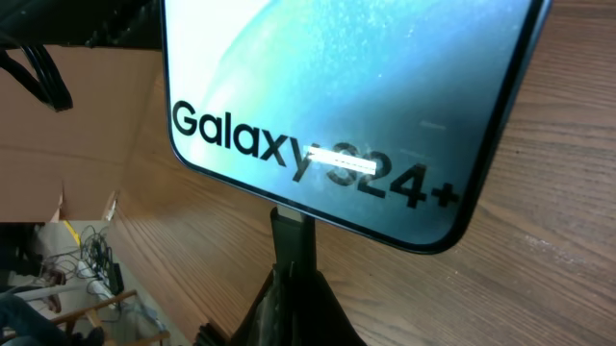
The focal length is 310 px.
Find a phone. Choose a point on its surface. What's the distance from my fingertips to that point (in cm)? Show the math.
Where the fingertips would meet: at (304, 286), depth ≈ 9.5 cm
Phone: at (341, 97), depth ≈ 6.3 cm
Ahead = object depth − fingertip depth = 6.3 − 9.5 = -3.2 cm
Right of the fingertips ≈ 0.7 cm
Down from the fingertips ≈ -5.0 cm
Distance = √(ahead² + right² + down²) = √((-3.2)² + 0.7² + (-5.0)²) = 6.0 cm
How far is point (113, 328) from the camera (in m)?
2.10
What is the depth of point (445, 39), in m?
0.05
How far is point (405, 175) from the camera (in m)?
0.06
